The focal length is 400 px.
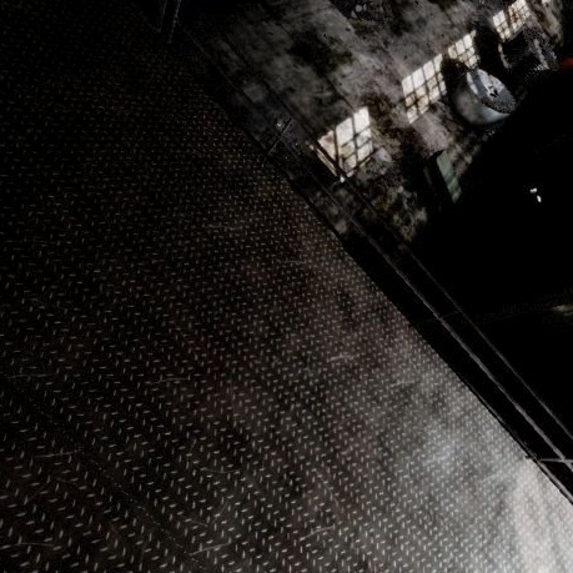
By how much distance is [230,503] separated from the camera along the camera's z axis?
9.11 ft

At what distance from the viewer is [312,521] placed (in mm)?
2965

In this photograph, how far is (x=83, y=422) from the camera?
2570mm

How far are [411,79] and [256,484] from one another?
43.9 feet

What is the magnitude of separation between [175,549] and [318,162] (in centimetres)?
845

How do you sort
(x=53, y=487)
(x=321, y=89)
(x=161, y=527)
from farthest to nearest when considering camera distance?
(x=321, y=89), (x=161, y=527), (x=53, y=487)

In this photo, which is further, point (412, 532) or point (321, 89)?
point (321, 89)

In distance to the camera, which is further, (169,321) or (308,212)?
(308,212)

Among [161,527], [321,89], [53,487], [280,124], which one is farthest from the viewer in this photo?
[321,89]

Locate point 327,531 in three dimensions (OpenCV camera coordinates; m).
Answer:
(0.31, 1.73, 2.99)

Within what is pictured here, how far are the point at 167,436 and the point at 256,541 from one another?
899 mm

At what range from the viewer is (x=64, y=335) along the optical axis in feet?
8.70

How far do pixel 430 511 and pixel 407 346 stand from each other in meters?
1.35

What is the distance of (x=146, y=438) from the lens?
2.68 m

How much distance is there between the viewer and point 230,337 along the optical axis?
10.1ft

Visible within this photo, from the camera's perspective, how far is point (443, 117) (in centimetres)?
1258

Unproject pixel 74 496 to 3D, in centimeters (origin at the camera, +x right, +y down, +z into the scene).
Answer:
(-116, 115, 246)

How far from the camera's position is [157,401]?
2768mm

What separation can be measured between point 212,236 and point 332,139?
7747mm

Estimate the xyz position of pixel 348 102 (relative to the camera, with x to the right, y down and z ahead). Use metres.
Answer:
(1.77, -5.17, 10.68)

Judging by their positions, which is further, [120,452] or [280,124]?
[280,124]

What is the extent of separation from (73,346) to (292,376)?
1516 millimetres

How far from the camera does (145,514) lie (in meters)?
2.57
